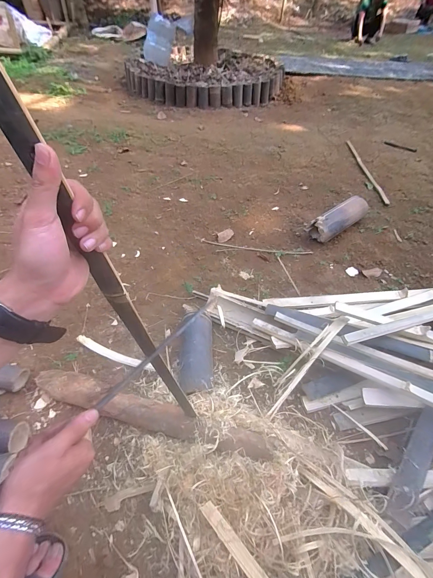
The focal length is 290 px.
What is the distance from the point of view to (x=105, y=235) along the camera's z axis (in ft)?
0.925

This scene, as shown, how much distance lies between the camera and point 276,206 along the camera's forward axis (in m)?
1.377

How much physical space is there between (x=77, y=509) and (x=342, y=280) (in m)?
1.032

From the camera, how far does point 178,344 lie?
0.826 m

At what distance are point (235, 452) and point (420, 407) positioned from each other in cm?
45.9

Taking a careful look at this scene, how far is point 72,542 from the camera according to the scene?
520 millimetres

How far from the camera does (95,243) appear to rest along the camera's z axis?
272 mm

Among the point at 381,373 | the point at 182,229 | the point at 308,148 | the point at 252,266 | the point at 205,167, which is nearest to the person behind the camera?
the point at 381,373

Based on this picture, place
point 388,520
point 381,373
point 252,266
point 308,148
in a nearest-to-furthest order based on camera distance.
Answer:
point 388,520, point 381,373, point 252,266, point 308,148

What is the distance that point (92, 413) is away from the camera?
34.1 cm

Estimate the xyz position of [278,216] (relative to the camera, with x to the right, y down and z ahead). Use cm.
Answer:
(28.9, -33.8, 133.0)

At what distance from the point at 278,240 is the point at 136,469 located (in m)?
0.957

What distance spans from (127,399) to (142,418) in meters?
0.056

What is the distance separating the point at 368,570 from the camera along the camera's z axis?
1.541 ft

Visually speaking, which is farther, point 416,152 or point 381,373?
point 416,152

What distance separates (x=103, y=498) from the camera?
571mm

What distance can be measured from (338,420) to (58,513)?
2.091 feet

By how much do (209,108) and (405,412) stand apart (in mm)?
2416

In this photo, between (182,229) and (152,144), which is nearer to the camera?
(182,229)

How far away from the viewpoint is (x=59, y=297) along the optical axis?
0.864 ft

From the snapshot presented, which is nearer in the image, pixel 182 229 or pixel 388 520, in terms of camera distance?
pixel 388 520

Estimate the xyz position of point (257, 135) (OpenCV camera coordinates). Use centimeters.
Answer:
(28.7, -108.0, 201.5)

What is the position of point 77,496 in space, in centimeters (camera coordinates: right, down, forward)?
(-27.6, 41.1, 56.8)
